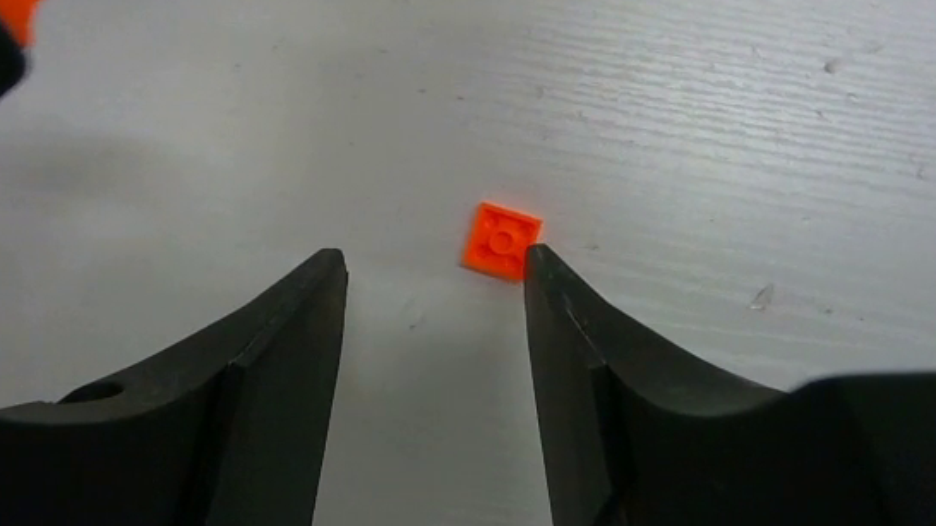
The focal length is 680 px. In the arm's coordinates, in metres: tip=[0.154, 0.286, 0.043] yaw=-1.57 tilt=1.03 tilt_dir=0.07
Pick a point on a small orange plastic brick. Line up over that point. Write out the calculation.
Small orange plastic brick: at (501, 233)
Where the gripper would land: (448, 264)
Error right in the image ~ 0.014 m
Error up in the image ~ 0.008 m
Image right, in the arm's axes = (cos(yaw), sin(yaw)) = (cos(-1.57), sin(-1.57)) = (0.001, -1.000)
Image up, in the arm's axes = (-sin(yaw), cos(yaw)) = (1.000, 0.001)
Move = error right * image right + error up * image up = 0.014 * (0.001, -1.000) + 0.008 * (1.000, 0.001) = (0.008, -0.014) m
New position = tip + move = (0.154, 0.286) + (0.008, -0.014) = (0.162, 0.272) m
Distance to move = sqrt(0.008**2 + (-0.014)**2) = 0.016 m
Lined up before moving (within 0.02 m)? 0.016 < 0.02, so yes
